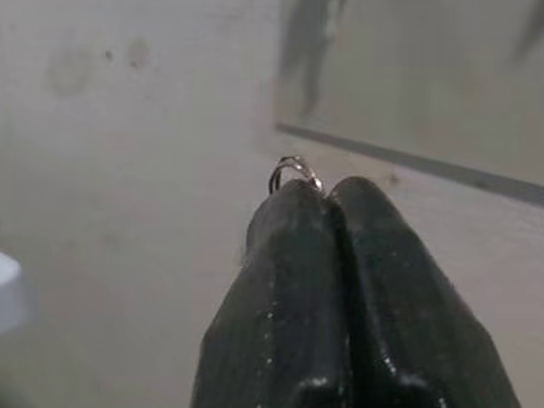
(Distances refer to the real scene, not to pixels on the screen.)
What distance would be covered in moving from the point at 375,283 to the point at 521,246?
0.264 meters

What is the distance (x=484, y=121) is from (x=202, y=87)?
8.46 inches

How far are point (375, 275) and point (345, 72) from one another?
28.4 cm

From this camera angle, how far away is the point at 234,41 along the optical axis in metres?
0.390

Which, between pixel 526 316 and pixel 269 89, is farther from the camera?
pixel 269 89

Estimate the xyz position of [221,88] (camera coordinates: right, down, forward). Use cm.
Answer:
(-3.7, -8.6, 41.0)

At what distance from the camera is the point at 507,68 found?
277 millimetres

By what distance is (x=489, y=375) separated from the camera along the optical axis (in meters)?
0.062

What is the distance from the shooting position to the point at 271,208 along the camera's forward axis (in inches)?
3.57

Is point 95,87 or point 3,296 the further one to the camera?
point 95,87

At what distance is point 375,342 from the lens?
6.3 centimetres

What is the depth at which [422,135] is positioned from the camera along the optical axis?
31.8 centimetres

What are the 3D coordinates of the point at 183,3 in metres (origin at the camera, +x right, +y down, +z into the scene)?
(-0.066, -0.150, 0.410)

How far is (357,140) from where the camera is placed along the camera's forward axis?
34.7 centimetres

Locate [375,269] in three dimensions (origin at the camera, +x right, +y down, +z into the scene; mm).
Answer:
(13, 8, 71)

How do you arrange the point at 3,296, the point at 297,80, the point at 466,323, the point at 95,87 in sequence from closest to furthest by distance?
the point at 466,323
the point at 297,80
the point at 3,296
the point at 95,87

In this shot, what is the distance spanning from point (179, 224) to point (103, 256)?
138mm

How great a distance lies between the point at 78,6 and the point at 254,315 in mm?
497

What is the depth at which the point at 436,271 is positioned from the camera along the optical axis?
2.89 inches

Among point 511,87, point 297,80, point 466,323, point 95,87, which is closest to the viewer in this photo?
point 466,323

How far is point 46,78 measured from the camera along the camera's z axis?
56.0cm

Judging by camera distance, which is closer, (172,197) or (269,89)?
(269,89)

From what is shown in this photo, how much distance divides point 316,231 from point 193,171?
0.386m
